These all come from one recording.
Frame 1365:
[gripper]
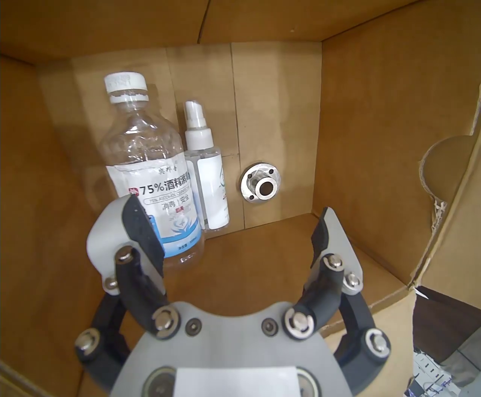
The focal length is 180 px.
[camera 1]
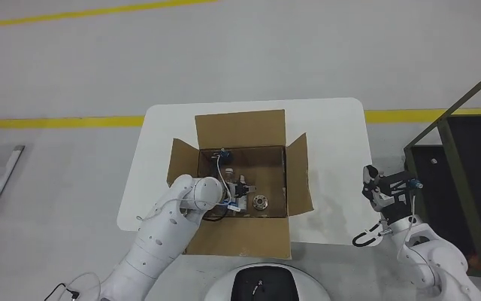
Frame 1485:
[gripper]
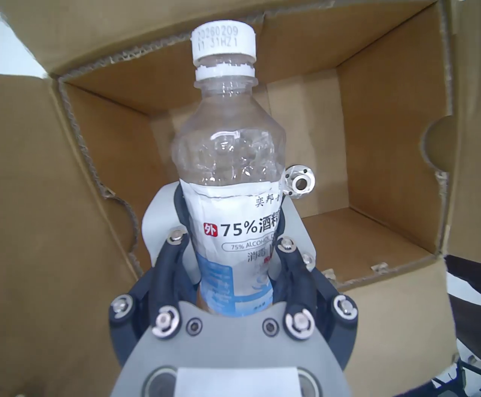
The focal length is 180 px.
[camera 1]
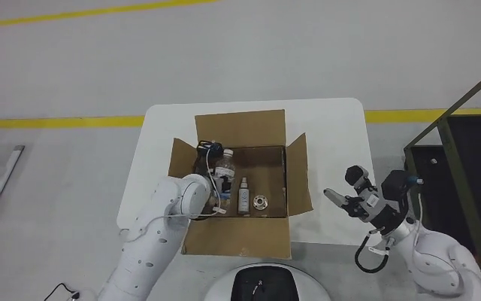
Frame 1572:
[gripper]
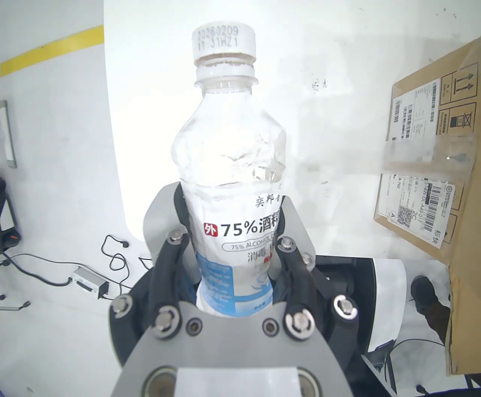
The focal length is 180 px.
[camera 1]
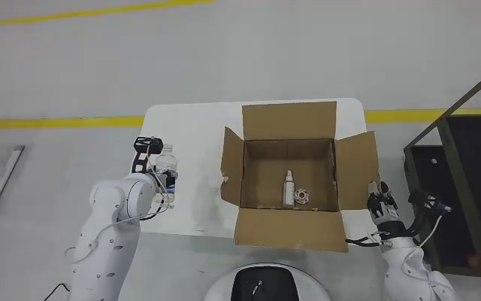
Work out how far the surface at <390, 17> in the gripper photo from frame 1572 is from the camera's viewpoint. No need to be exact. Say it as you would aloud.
eighteen centimetres

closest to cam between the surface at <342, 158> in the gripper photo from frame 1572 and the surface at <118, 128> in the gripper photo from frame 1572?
the surface at <342, 158> in the gripper photo from frame 1572

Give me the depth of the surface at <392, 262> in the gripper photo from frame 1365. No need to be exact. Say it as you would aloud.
seventeen centimetres

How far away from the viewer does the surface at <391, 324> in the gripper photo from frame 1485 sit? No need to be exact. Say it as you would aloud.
nineteen centimetres

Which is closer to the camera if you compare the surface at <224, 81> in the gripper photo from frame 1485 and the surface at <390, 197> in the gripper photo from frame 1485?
the surface at <224, 81> in the gripper photo from frame 1485

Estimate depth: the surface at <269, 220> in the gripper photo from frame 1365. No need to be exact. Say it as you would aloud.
twenty-seven centimetres

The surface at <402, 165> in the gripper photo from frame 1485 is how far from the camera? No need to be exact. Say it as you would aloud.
nineteen centimetres

